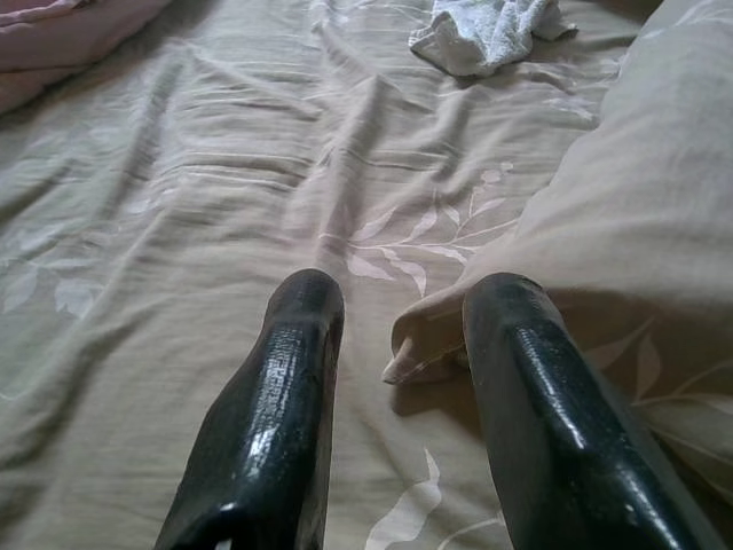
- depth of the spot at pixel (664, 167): 212 millimetres.
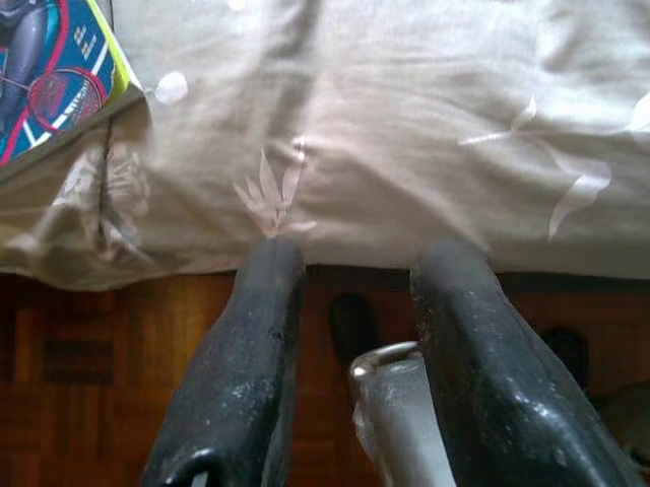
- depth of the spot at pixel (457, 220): 229 millimetres.
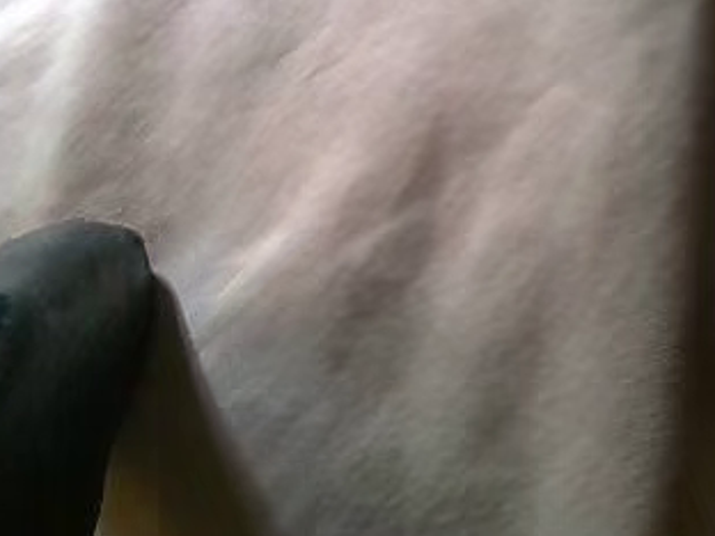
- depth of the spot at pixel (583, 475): 86 millimetres.
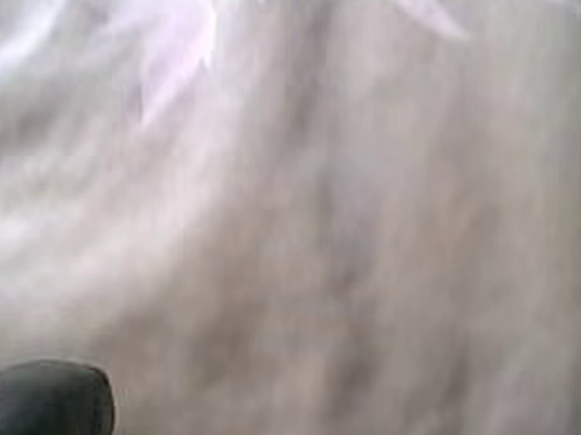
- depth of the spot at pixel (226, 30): 173 millimetres.
